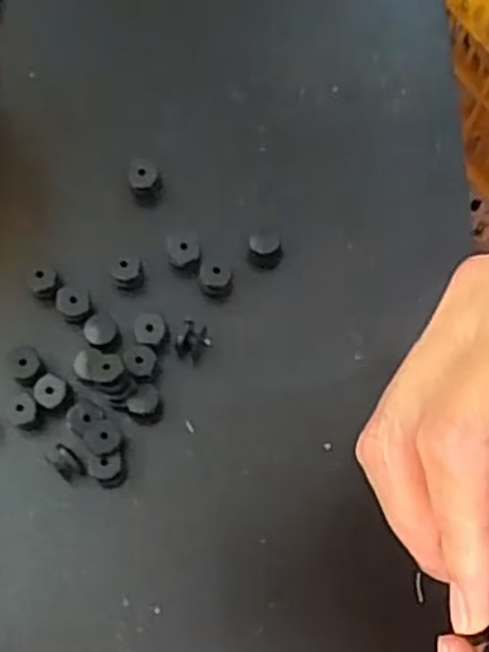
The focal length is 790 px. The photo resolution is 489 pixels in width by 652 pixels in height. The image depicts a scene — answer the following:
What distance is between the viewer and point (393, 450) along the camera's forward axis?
19.0cm

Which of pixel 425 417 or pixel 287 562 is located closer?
pixel 425 417

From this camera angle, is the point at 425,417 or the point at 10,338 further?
the point at 10,338

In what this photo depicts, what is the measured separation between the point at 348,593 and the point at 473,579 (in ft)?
0.416

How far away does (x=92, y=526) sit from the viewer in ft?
0.980

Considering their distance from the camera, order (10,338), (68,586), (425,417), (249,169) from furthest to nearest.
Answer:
(249,169), (10,338), (68,586), (425,417)

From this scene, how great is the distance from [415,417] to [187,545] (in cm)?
14.0

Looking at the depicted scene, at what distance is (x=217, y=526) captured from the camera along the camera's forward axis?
11.78 inches

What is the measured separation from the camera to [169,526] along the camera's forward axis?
11.77 inches

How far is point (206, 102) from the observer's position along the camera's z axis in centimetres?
36.8

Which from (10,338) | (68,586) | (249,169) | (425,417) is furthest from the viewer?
(249,169)

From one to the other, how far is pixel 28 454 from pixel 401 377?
0.565ft

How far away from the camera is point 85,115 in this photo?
1.195 ft

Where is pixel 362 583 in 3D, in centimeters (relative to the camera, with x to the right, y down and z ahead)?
(4.5, 9.9, 29.1)

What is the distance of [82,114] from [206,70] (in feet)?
0.187

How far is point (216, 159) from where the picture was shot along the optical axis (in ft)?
1.167

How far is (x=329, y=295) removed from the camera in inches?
13.25

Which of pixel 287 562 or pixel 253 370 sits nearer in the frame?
pixel 287 562

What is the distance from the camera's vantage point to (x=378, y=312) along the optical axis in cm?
33.3

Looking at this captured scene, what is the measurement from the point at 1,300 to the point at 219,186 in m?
0.102

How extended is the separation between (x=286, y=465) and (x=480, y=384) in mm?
142

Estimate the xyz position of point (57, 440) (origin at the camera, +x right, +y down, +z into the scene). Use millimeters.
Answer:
(-75, 46, 312)

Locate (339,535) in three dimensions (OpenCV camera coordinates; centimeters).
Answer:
(3.7, 8.2, 29.9)
